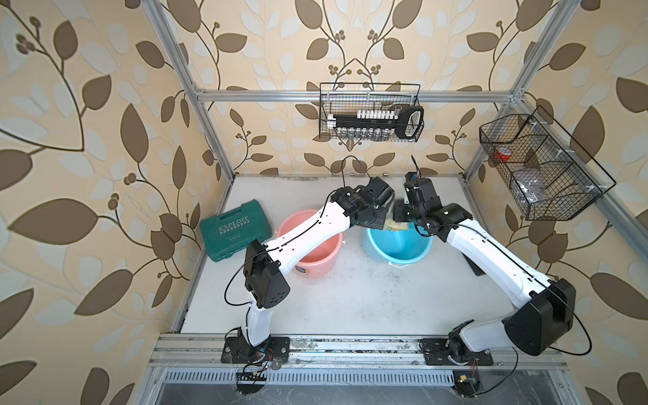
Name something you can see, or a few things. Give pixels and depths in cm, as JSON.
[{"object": "black socket holder rail", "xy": [379, 125], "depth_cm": 87.1}, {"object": "green tool case", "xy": [225, 234], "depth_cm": 96.2}, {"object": "clear plastic bag", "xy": [533, 188], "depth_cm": 73.8}]
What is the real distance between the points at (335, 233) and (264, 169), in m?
0.812
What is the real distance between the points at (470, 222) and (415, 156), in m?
0.689
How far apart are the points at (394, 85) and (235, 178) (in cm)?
85.0
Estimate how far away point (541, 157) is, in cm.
78.6
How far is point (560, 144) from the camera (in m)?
0.731
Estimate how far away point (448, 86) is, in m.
0.919
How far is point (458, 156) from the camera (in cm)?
117.2
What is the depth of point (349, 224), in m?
0.534
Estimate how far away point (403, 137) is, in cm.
90.6
